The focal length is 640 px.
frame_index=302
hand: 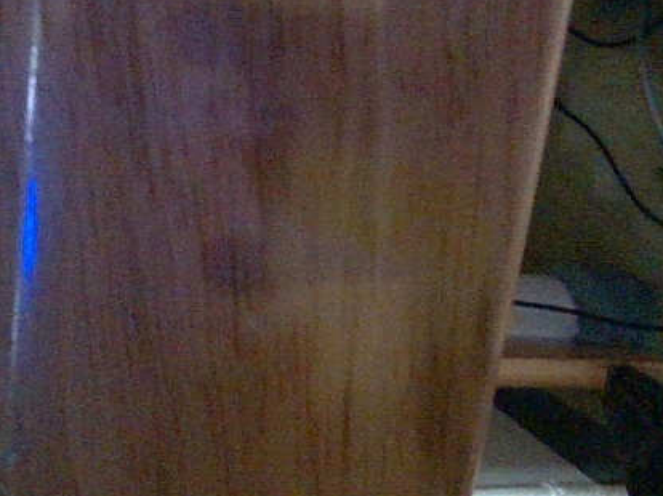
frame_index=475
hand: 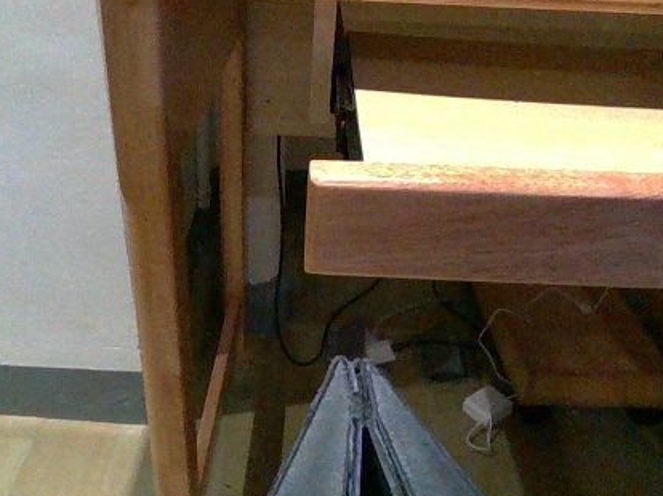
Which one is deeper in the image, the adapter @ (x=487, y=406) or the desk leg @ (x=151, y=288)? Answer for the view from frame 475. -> The adapter
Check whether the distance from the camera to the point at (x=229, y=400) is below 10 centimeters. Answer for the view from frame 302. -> Yes
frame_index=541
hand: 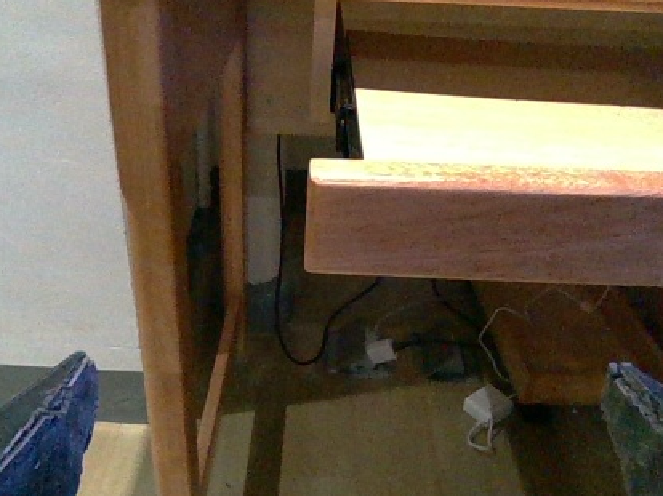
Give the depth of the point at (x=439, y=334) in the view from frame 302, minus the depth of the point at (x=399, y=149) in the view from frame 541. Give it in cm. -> -26.3 centimeters
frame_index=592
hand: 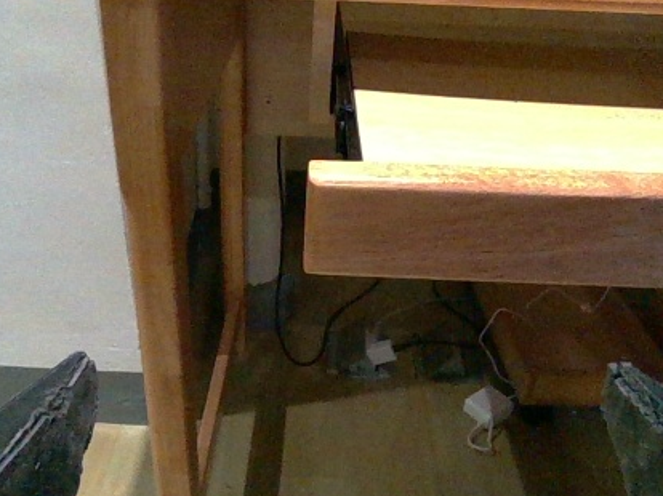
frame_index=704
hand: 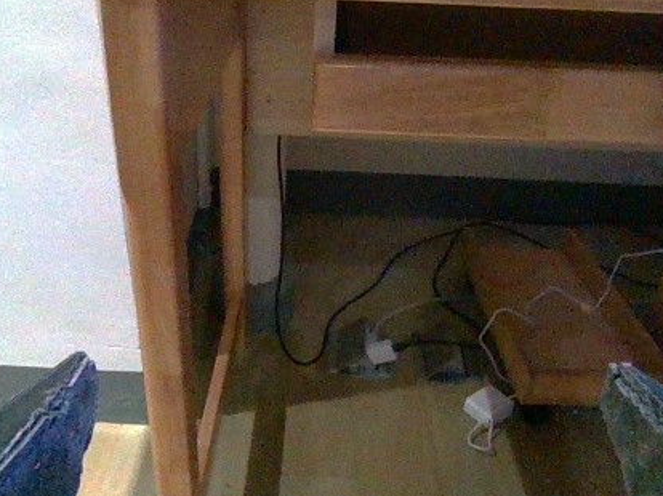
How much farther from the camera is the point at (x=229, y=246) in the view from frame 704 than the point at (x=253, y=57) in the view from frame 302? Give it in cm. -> 95.5 centimeters
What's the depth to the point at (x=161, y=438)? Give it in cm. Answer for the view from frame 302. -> Roughly 6.5 centimeters
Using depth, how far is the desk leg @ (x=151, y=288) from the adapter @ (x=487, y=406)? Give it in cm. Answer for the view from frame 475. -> Roughly 65.0 centimeters
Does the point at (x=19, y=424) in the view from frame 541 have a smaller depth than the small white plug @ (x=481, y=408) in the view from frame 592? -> Yes
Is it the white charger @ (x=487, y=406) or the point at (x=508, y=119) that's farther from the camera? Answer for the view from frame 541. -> The white charger @ (x=487, y=406)
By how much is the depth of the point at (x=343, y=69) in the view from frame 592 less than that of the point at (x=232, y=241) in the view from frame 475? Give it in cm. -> 59.1 centimeters
